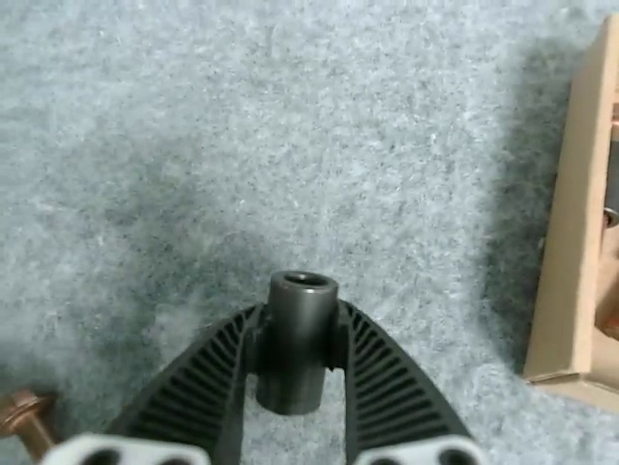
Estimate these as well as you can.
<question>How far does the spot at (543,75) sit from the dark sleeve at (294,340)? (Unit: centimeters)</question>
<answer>About 18.8 centimeters.</answer>
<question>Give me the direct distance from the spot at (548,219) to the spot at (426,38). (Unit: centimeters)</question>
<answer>About 11.4 centimeters.</answer>
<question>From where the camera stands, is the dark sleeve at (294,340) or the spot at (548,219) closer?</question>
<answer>The dark sleeve at (294,340).</answer>
